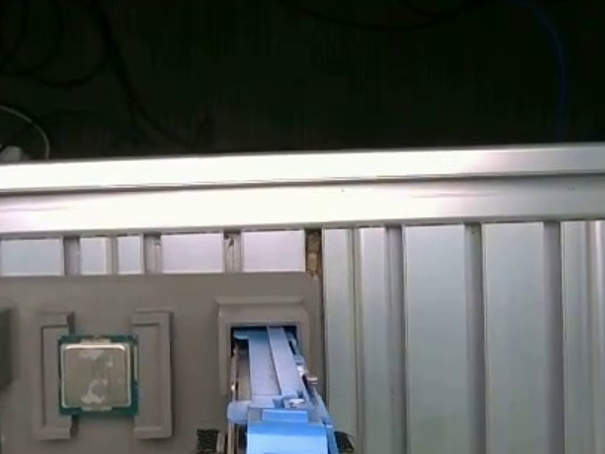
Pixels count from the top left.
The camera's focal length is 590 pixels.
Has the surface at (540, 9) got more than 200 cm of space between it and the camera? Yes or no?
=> No
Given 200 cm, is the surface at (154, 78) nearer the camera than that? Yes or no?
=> Yes
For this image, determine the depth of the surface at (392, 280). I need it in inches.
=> It's about 11.8 in away.
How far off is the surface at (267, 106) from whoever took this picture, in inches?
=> It's about 44.3 in away.
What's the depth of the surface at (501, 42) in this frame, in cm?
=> It's 117.7 cm away.
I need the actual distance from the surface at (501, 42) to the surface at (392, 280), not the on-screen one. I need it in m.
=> About 1.016 m, straight-line.
